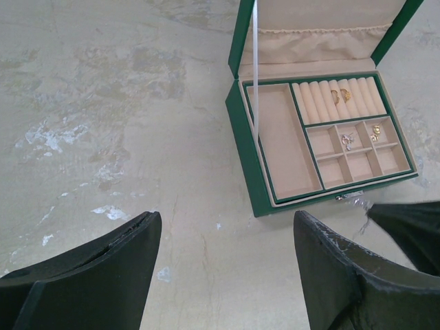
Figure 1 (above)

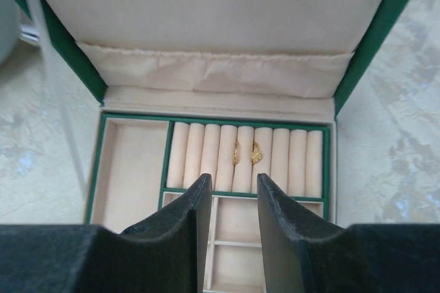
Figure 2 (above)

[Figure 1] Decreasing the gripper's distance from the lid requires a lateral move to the right.
